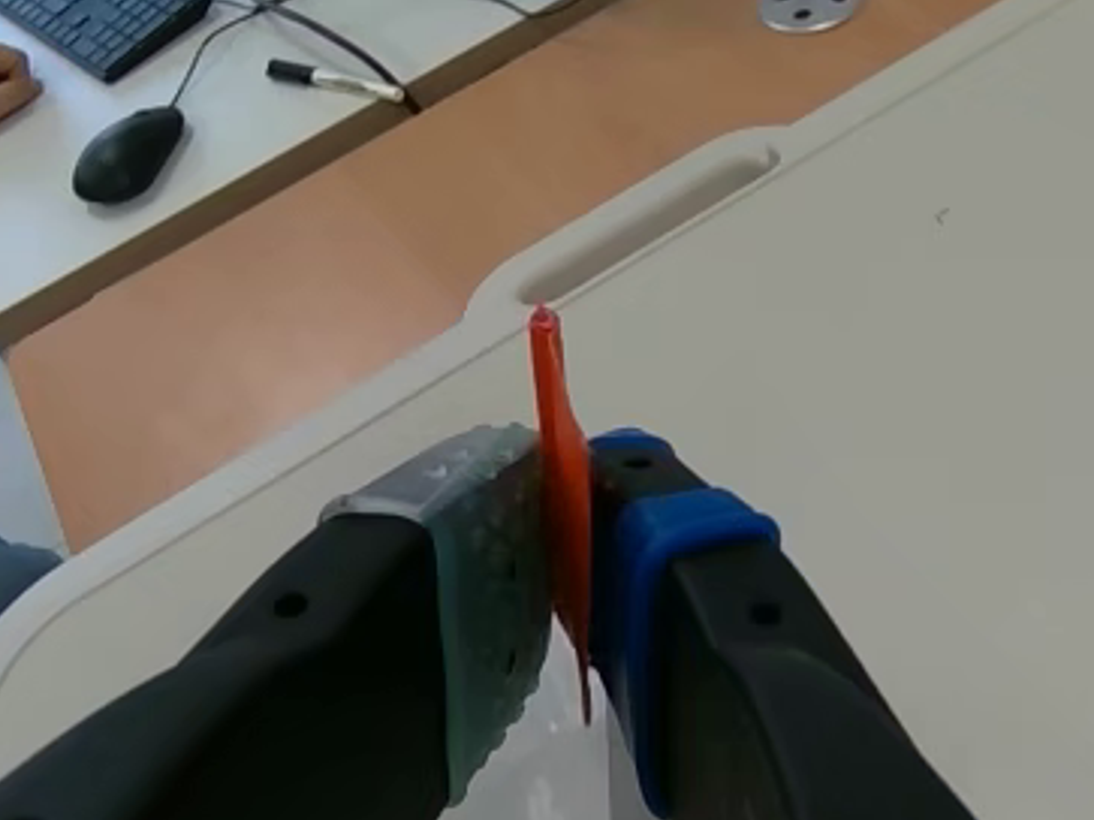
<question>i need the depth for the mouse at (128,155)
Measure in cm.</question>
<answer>The mouse at (128,155) sits about 84.8 centimetres away.</answer>
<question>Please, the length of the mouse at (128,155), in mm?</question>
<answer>I'd say 91 millimetres.</answer>
